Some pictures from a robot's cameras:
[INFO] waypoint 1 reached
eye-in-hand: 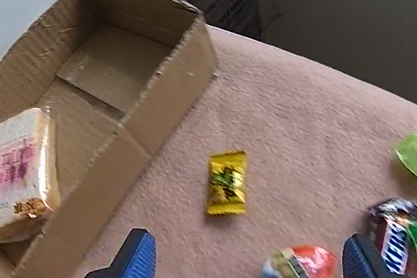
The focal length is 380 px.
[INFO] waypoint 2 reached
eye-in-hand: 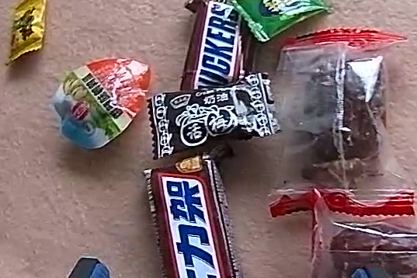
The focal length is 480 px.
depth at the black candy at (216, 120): 18.3 centimeters.
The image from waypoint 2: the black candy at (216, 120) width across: 2.1 centimeters.
